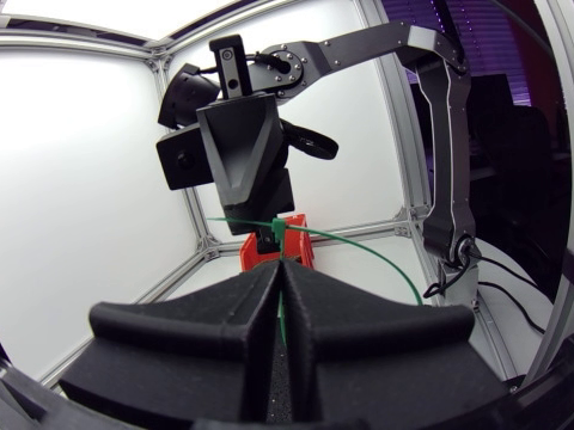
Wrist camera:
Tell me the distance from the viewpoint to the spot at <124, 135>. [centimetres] 68.1 cm
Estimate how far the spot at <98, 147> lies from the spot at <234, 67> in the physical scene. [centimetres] 65.7 cm
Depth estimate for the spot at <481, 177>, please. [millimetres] 1065 mm
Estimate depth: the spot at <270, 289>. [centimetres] 7.5 cm
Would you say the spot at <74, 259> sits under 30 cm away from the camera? no
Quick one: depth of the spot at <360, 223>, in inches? 32.0 in
